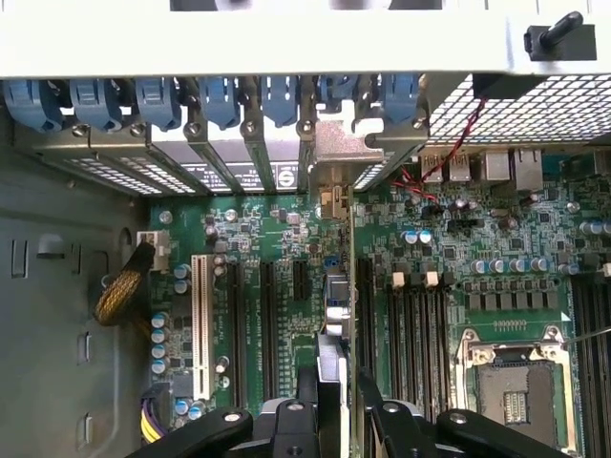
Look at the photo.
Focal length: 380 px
depth from camera for the green motherboard at pixel (286,239)
Give it in centimetres.
24.3 centimeters
The square processor socket at pixel (511,382) — depth? Give it in centimetres.
23.8 centimeters
how far past the point at (113,315) is the point at (557,373), depth-wise
Give it in centimetres.
6.9 centimeters
Need depth of the point at (191,406) from the camera. Give it in centimetres.
22.8 centimeters
how far away is the black memory strips at pixel (415,324) from the camera in this shot
Give it in centimetres.
23.9 centimeters
How far back from the lens is the point at (411,272)? Give it in centimetres.
24.3 centimeters
How far back from the lens is the point at (505,286)? Give it in centimetres.
24.4 centimeters
